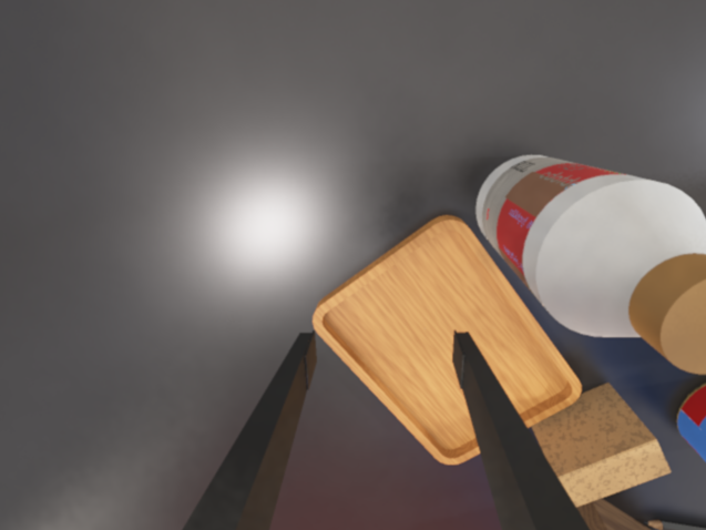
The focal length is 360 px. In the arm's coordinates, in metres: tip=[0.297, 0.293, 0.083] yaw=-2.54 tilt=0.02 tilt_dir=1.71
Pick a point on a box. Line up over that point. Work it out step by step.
Box: pixel (600, 446)
Where the gripper would land: (385, 274)
Offset right in the picture ≈ 0.135 m
Offset up in the picture ≈ -0.102 m
Picture right, in the arm's axes = (cos(yaw), sin(yaw)) = (cos(-2.54), sin(-2.54)) = (-0.824, -0.566)
Picture up, in the arm's axes = (-sin(yaw), cos(yaw)) = (0.566, -0.824)
Move = offset right × picture right + offset up × picture up = 0.135 × (-0.824, -0.566) + (-0.102) × (0.566, -0.824) = (-0.169, 0.008) m
New position = tip + move = (0.297, 0.293) + (-0.169, 0.008) = (0.128, 0.301) m
Distance to move = √((-0.169)² + 0.008²) = 0.169 m
Lined up already (within 0.02 m)? 0.169 ≥ 0.02, so no
